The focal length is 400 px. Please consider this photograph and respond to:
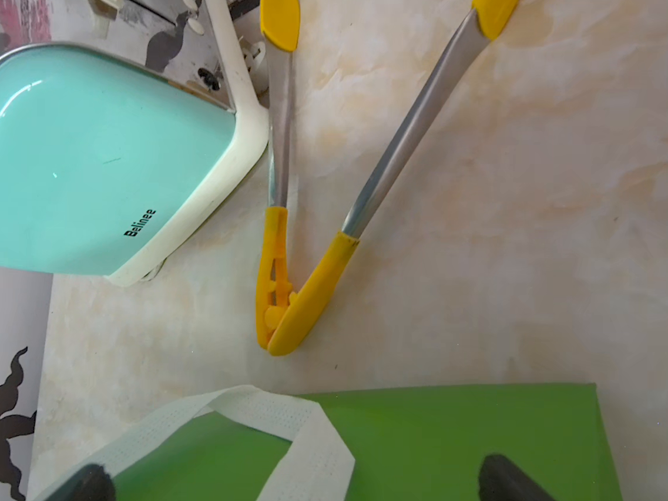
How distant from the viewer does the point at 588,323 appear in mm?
207

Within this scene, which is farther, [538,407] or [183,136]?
[183,136]

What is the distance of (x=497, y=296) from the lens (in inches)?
9.13

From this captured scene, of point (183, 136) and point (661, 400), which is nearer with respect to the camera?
point (661, 400)

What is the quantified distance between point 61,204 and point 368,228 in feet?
0.80

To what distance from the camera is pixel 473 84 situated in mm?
257

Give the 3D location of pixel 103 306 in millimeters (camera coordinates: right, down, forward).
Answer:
(-310, 70, 498)

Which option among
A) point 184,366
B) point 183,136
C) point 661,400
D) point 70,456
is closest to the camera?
point 661,400

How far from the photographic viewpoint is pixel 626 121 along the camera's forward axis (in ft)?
0.69

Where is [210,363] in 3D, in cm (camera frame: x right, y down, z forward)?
(-11.9, 10.0, 36.2)

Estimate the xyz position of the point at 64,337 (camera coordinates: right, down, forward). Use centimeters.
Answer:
(-40.8, 12.3, 55.6)

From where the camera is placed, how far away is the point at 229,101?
316mm

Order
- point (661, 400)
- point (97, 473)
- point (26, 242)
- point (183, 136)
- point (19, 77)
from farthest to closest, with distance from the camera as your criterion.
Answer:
1. point (26, 242)
2. point (183, 136)
3. point (19, 77)
4. point (661, 400)
5. point (97, 473)

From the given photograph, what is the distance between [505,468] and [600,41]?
0.724 ft

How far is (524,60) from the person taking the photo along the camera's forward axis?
24.2 centimetres

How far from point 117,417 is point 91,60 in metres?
0.38

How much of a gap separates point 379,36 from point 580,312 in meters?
0.22

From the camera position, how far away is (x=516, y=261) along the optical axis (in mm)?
229

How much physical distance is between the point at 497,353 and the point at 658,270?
8.0cm

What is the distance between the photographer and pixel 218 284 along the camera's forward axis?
37.0 centimetres

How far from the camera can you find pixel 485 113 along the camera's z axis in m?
0.25

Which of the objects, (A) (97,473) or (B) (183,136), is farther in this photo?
(B) (183,136)

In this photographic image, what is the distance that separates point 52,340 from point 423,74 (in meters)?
0.64
